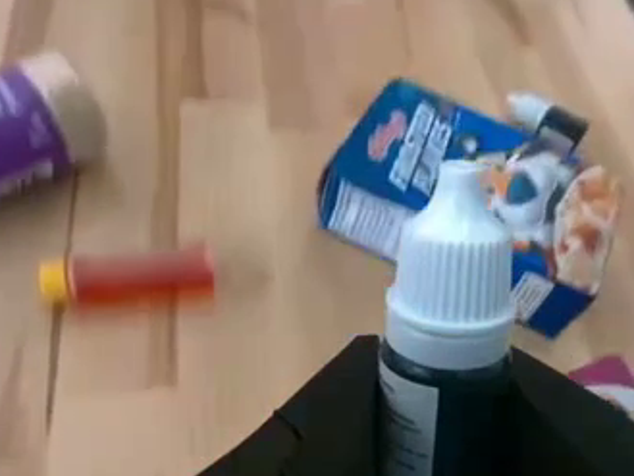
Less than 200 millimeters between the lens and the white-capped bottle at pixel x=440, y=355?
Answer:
yep
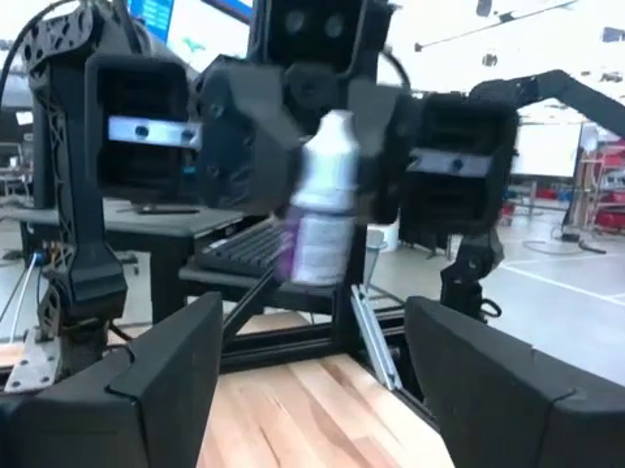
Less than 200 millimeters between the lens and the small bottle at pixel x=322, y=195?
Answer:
yep
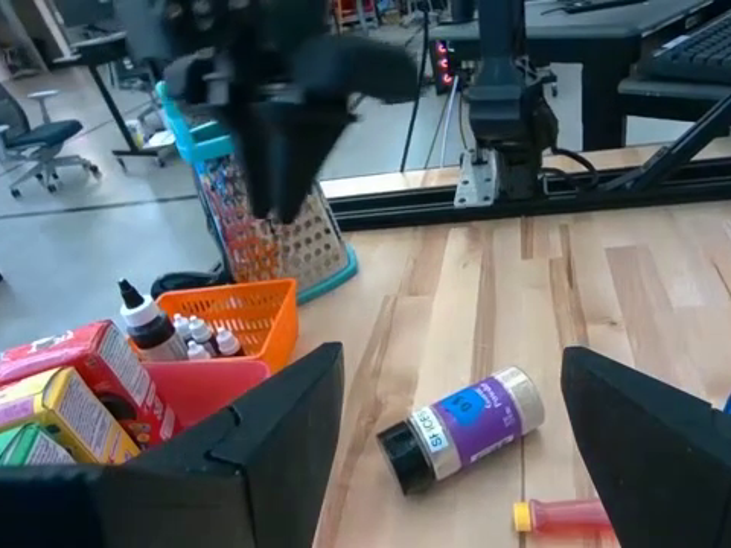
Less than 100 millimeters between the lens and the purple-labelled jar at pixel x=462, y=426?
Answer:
nope
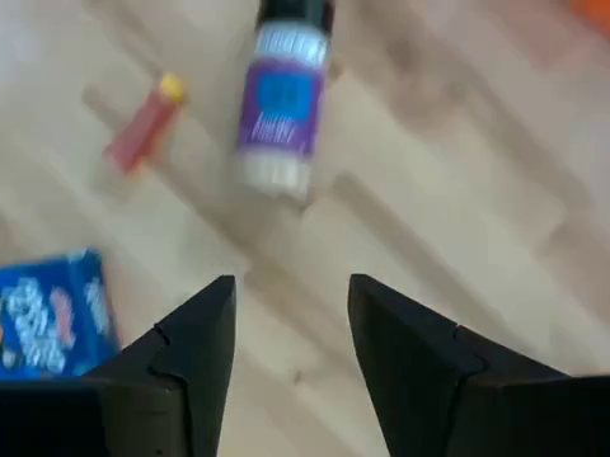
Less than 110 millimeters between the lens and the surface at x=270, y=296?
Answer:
nope
